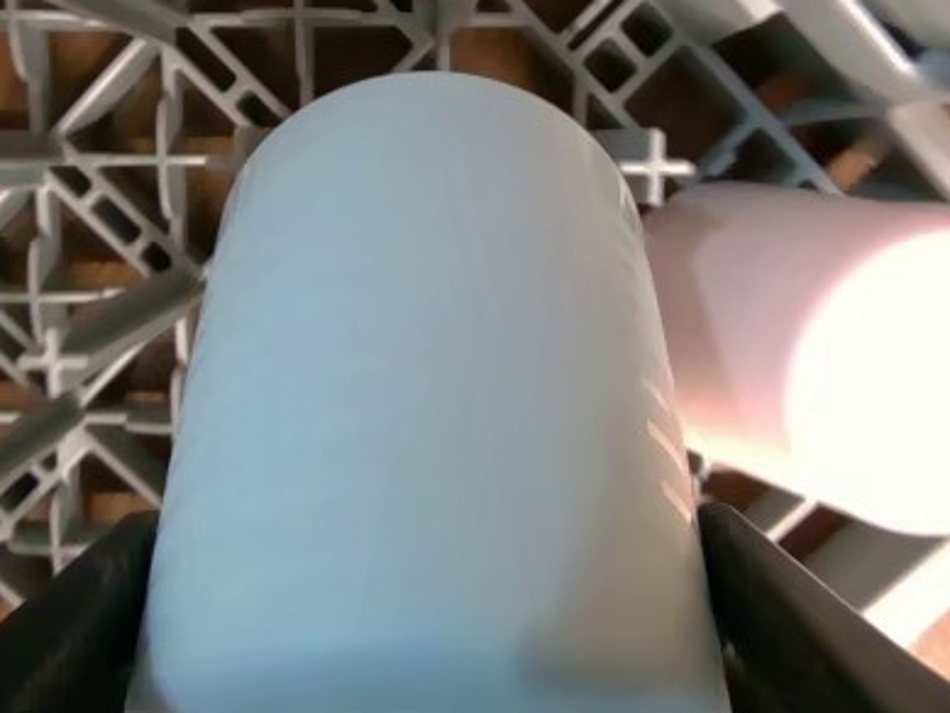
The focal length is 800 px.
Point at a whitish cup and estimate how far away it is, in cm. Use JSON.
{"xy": [880, 389], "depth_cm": 13.8}
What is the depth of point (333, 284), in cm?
8.6
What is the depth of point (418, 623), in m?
0.063
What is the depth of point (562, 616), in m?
0.065
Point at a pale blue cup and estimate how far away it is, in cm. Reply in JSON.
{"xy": [440, 340], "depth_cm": 8.0}
